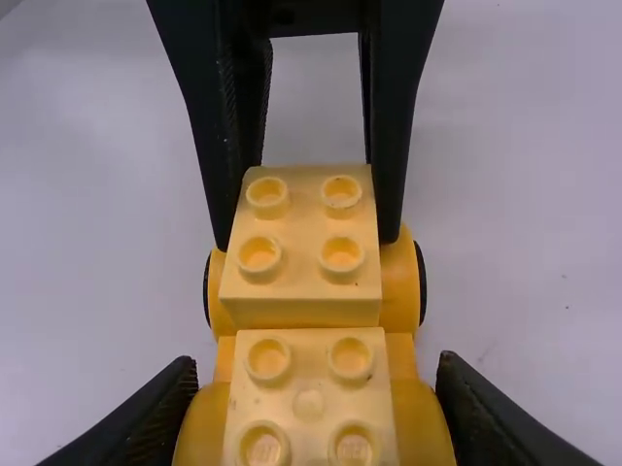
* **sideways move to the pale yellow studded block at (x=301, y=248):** Left by 0.3 centimeters
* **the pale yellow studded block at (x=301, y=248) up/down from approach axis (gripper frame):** Up by 3.6 centimeters
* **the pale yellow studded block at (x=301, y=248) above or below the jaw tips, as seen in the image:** Above
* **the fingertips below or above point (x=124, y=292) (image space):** Below
